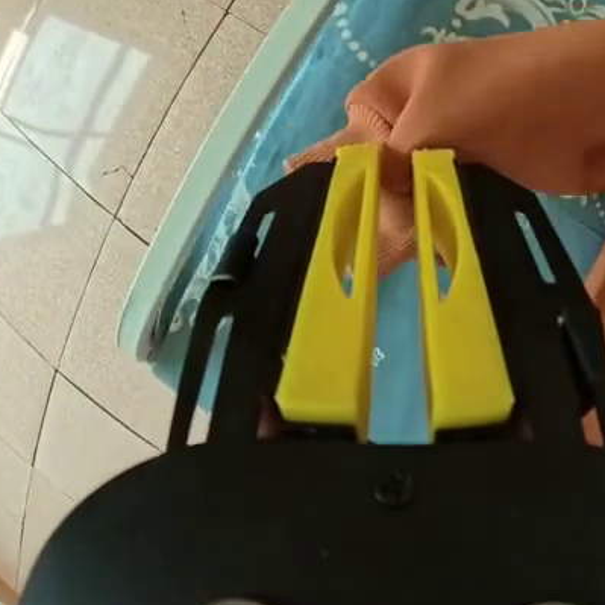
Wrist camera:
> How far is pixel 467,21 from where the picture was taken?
39.5 cm.
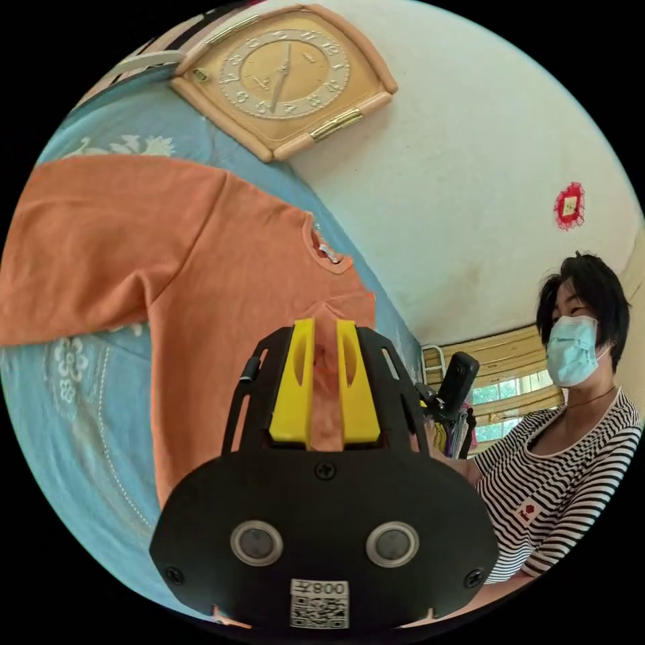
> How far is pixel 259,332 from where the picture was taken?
27.1 cm.
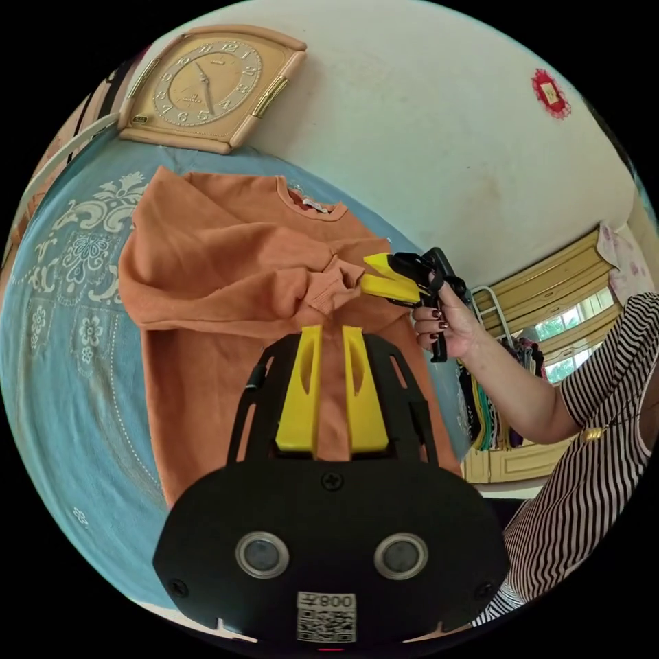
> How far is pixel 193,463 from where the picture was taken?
15.7 cm.
